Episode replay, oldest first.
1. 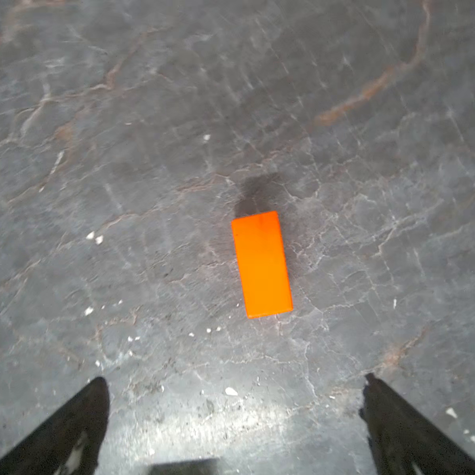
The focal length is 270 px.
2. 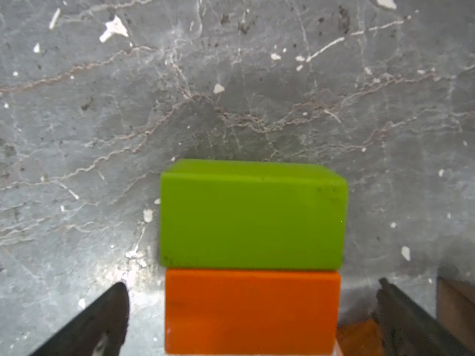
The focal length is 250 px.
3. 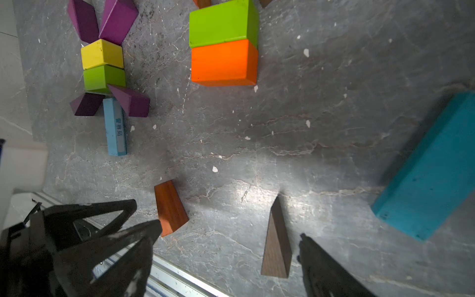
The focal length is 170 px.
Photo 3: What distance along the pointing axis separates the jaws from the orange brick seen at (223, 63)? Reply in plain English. The axial distance from the jaws to the orange brick seen at (223, 63) is 10.2 cm.
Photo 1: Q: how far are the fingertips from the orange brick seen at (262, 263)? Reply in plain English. Distance from the claw tips to the orange brick seen at (262, 263) is estimated at 7.9 cm.
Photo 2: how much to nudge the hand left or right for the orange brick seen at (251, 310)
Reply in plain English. The left/right gap between the gripper fingers and the orange brick seen at (251, 310) measures 0.3 cm to the left.
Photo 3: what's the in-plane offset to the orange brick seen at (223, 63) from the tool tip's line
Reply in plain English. To face the orange brick seen at (223, 63) head-on, the hand should translate 0.6 cm to the left and 8.5 cm up.
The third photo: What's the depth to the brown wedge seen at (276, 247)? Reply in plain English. The z-distance from the camera to the brown wedge seen at (276, 247) is 14.6 cm.
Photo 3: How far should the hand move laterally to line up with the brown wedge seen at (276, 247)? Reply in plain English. In the left-right direction, the brown wedge seen at (276, 247) is displaced from the claw by 4.1 cm to the right.
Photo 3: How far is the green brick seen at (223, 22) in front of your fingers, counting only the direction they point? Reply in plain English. The gripper's remaining advance to be level with the green brick seen at (223, 22) is 11.2 cm.
